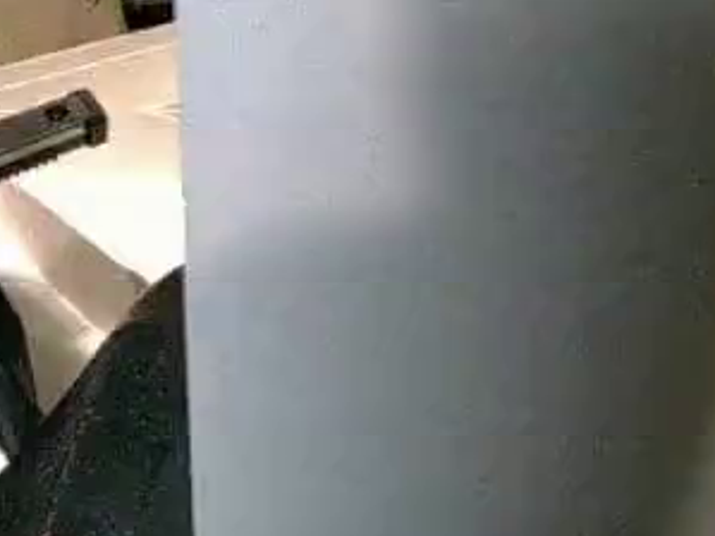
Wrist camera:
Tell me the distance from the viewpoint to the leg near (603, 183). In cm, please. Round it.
I'd say 5 cm.

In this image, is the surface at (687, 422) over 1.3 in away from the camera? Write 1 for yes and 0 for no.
1

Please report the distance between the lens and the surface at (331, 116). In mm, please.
49 mm, roughly.

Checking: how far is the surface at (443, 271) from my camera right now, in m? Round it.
Its depth is about 0.05 m.

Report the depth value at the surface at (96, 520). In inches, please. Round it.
Close to 3 in.

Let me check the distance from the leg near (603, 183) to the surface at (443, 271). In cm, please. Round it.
About 1 cm, straight-line.

